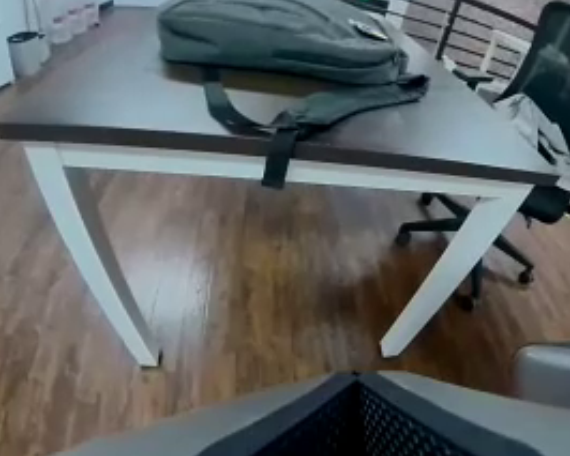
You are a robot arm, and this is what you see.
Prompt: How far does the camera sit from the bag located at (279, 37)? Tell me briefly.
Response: The bag located at (279, 37) has a depth from the camera of 44.7 cm.

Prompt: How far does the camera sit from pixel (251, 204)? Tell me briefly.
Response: Pixel (251, 204) has a depth from the camera of 144.4 cm.

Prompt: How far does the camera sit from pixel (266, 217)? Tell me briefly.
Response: Pixel (266, 217) has a depth from the camera of 139.9 cm.

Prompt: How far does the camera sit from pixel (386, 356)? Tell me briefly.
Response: Pixel (386, 356) has a depth from the camera of 100.8 cm.

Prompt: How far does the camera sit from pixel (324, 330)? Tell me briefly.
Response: Pixel (324, 330) has a depth from the camera of 106.5 cm.

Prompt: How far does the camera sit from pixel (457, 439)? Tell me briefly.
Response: Pixel (457, 439) has a depth from the camera of 5.9 cm.

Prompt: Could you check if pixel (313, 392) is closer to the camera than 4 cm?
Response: Nope

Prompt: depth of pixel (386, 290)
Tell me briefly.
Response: From where the picture was taken, pixel (386, 290) is about 119.8 cm away.

